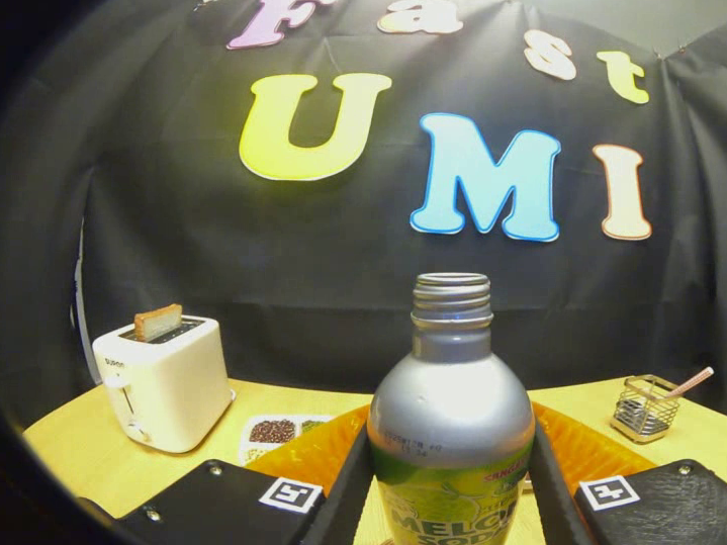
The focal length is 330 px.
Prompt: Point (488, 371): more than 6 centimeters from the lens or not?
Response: yes

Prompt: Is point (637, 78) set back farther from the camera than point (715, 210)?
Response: yes

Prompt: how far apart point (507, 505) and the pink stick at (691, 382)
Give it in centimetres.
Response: 39.5 centimeters

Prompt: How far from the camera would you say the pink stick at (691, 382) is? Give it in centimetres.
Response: 24.5 centimeters

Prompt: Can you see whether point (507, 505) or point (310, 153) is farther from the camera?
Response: point (310, 153)

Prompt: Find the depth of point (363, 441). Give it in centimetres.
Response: 11.3 centimeters

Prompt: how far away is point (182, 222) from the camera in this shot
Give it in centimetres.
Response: 59.8 centimeters

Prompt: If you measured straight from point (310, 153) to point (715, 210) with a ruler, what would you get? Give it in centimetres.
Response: 101.5 centimeters

